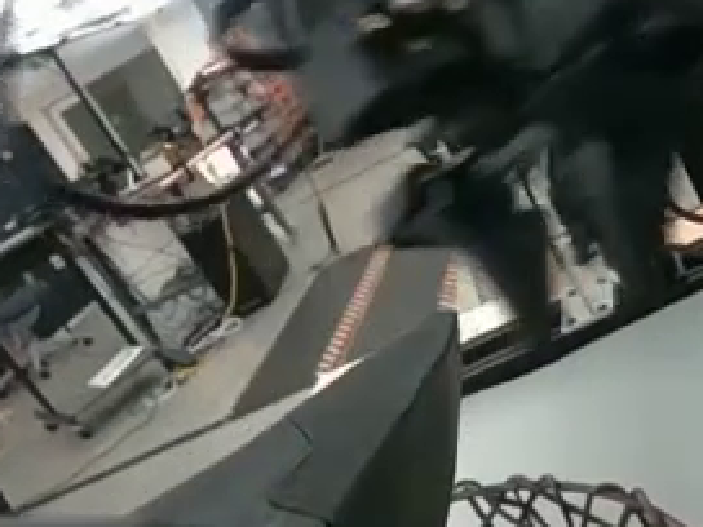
pixel column 138, row 486 camera depth (meters):
3.28
depth to pixel column 471, row 331 (meters):
0.82
pixel column 414, row 215-to-pixel column 378, row 277 depth gap (meters):
3.46
pixel column 200, row 365 observed depth (meters):
4.14
distance camera to pixel column 329, row 412 (meters):
0.08
distance camera to pixel column 182, row 360 (meters):
4.16
direct distance pixel column 200, row 365–pixel column 329, row 412 (meters):
4.14
spatial distance pixel column 138, row 486 to pixel column 182, row 360 (meters):
0.95
